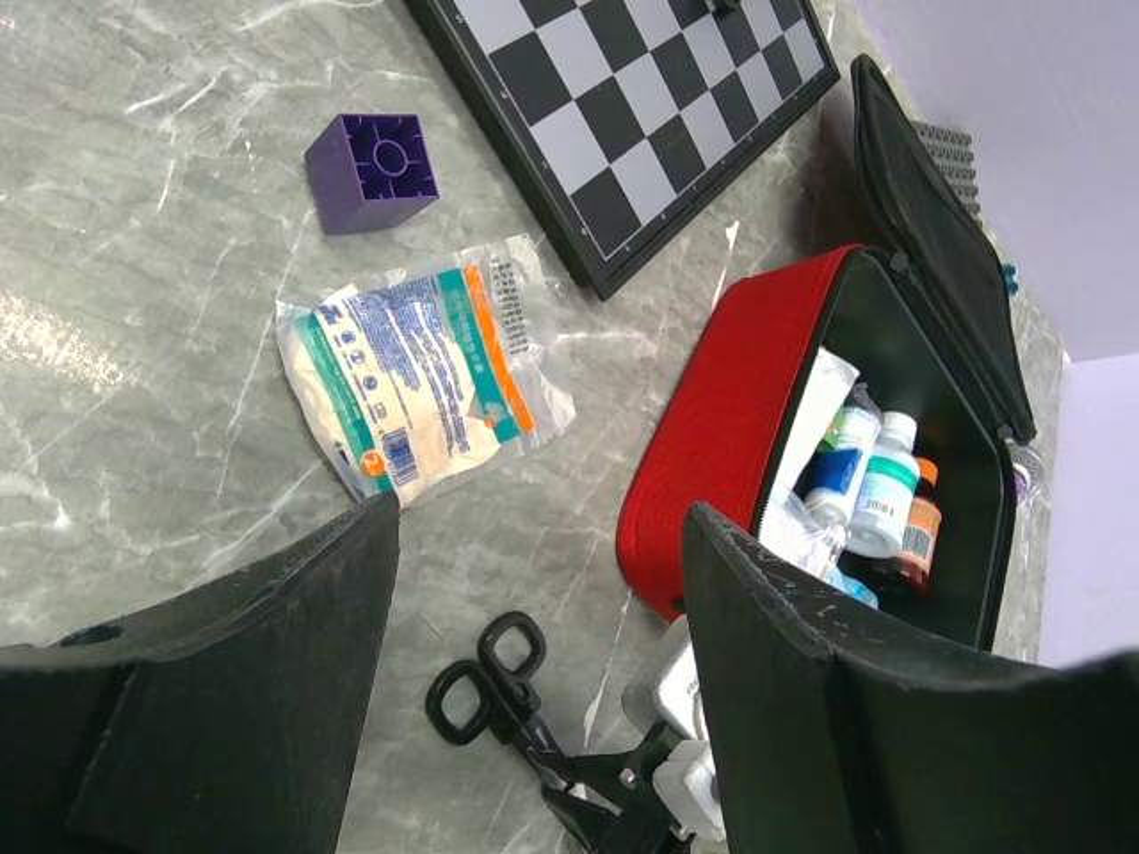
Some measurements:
**Question:** From this photo, how wide is the white bottle near (892, 479)? Round it.
**Answer:** 4 centimetres

